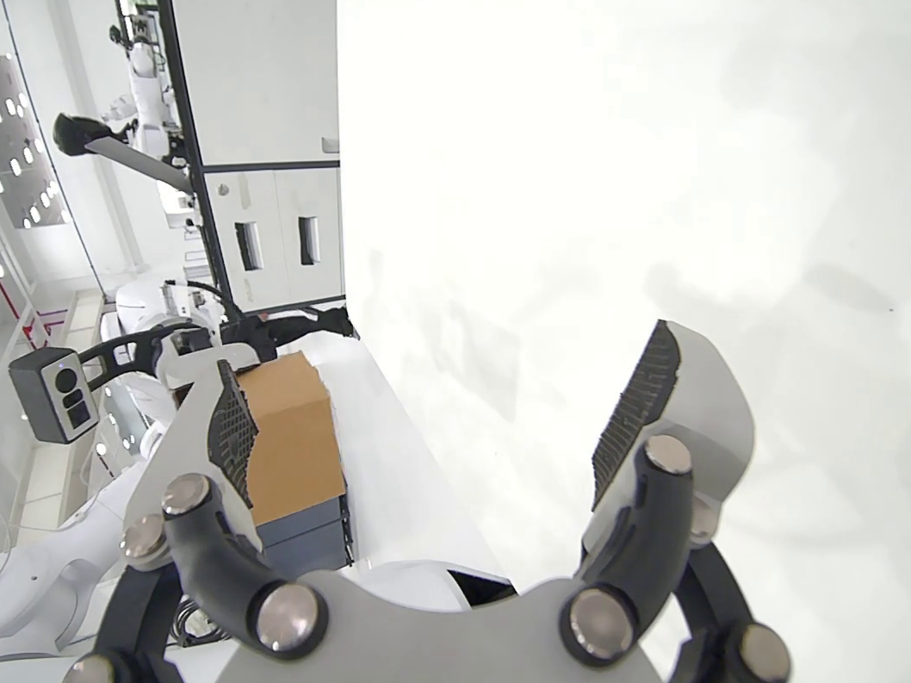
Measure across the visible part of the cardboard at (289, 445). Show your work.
Real size ≈ 10.7 cm
Opposite edges: (275, 360), (300, 511)
Size in pixels = √((300 − 275)² + (511 − 360)²) = 153 px
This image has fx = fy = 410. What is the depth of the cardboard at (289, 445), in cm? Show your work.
Distance = focal length × real size / size in pixels = 410 × 10.7 / 153 = 28.7 cm
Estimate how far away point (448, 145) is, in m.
0.366
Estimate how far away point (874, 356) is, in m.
0.139
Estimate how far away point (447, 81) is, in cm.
34.6
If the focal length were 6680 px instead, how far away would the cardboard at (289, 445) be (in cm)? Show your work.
Distance = focal length × real size / size in pixels = 6680 × 10.7 / 153 = 467.2 cm
